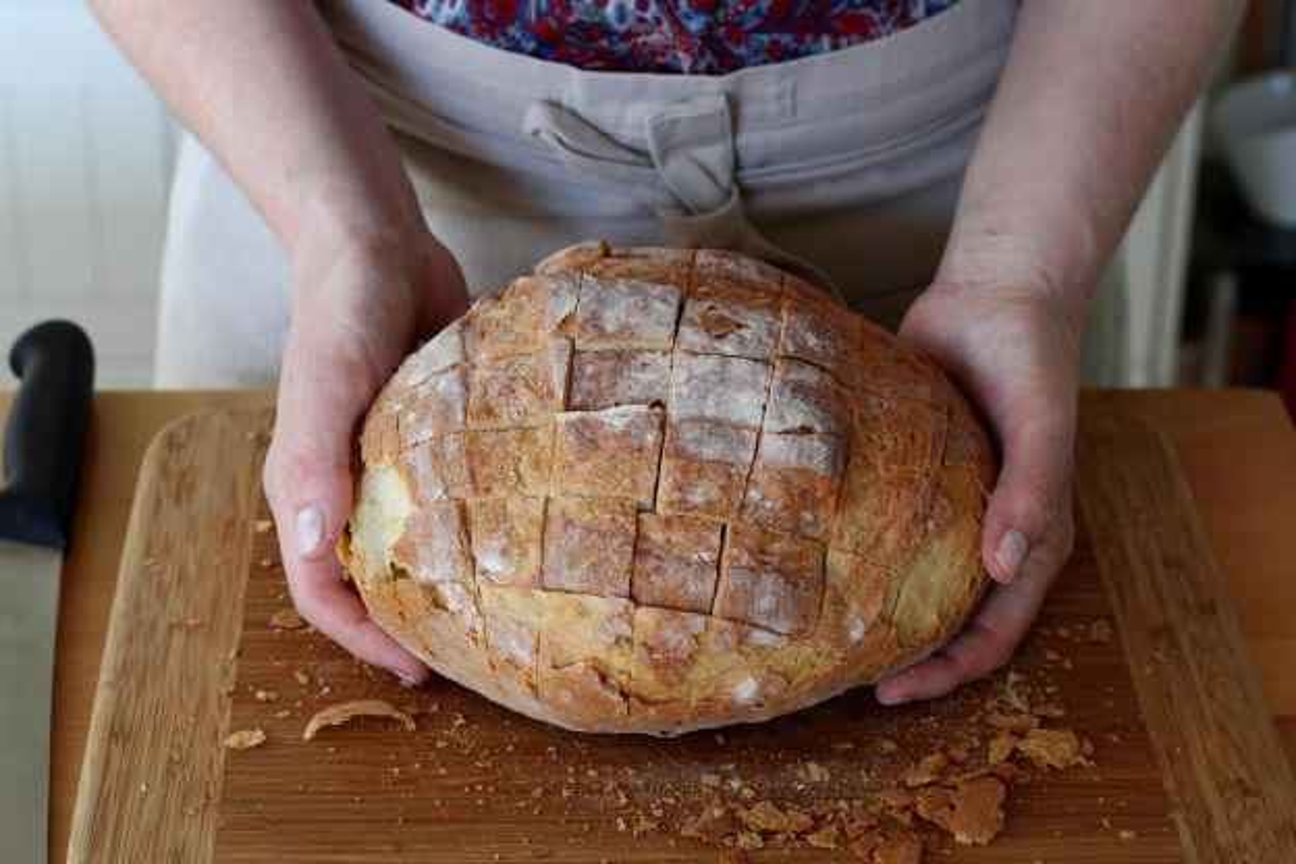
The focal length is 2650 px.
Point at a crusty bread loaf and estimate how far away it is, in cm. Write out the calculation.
Location: (665, 493)
Edge pixels: (360, 493), (983, 499)
Apparent size = sqrt((983 - 360)**2 + (499 - 493)**2) = 623 px
True size ~ 24.6 cm
Distance = focal length * true size / apparent size = 2650 * 24.6 / 623 = 104.6 cm
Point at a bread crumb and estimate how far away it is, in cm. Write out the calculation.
Location: (354, 711)
Edge pixels: (306, 725), (412, 717)
Apparent size = sqrt((412 - 306)**2 + (725 - 717)**2) = 106 px
True size ~ 4.3 cm
Distance = focal length * true size / apparent size = 2650 * 4.3 / 106 = 107.5 cm
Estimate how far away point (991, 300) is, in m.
1.16
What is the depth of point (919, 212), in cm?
130.6
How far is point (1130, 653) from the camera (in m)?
1.13
